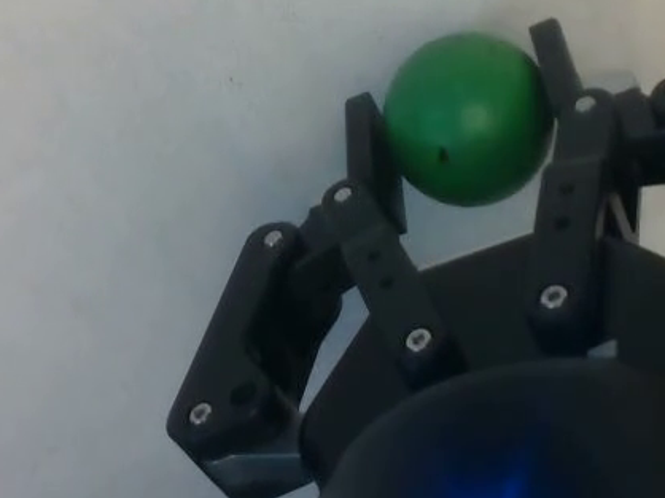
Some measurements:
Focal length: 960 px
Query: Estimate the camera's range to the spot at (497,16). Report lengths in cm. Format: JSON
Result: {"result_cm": 27.8}
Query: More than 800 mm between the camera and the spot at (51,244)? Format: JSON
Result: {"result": false}
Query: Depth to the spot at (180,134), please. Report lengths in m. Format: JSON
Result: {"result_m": 0.308}
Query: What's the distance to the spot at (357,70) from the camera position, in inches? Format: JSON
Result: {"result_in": 11.4}
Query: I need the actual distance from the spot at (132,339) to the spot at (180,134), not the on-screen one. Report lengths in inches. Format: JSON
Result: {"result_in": 3.5}
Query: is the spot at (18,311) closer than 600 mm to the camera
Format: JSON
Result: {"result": true}
